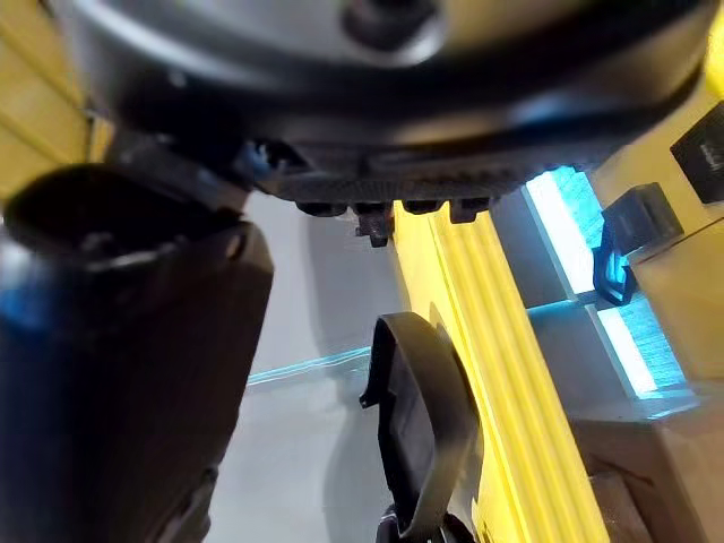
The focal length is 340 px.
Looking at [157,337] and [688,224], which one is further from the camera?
[688,224]

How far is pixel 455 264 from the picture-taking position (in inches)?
8.46

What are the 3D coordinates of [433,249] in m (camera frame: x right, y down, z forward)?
(0.040, -0.019, 0.218)

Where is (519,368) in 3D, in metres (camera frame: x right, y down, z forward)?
(0.086, 0.052, 0.198)

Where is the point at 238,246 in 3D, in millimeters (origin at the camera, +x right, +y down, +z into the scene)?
(-26, -6, 64)

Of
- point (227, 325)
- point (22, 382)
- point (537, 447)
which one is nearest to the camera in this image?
point (22, 382)

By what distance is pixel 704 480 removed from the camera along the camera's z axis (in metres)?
0.354

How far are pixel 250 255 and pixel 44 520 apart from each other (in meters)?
0.053

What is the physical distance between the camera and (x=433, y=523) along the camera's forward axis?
25.4cm

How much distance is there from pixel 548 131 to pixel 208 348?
2.82 inches

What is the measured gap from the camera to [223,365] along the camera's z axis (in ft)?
0.225

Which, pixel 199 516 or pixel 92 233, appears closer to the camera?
pixel 92 233

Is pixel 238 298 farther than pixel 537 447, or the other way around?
pixel 537 447

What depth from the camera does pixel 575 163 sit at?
63 mm

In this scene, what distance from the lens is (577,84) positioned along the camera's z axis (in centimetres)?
5.0

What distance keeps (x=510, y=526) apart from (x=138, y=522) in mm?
190

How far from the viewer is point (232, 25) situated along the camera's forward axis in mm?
43

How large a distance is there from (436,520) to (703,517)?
322mm

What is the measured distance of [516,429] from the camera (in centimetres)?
18.7

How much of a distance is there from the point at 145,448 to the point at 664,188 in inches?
32.23

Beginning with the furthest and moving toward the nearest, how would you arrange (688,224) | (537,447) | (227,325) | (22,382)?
1. (688,224)
2. (537,447)
3. (227,325)
4. (22,382)

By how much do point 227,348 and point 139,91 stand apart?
4.7 centimetres

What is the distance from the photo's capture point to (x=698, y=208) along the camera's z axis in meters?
0.555
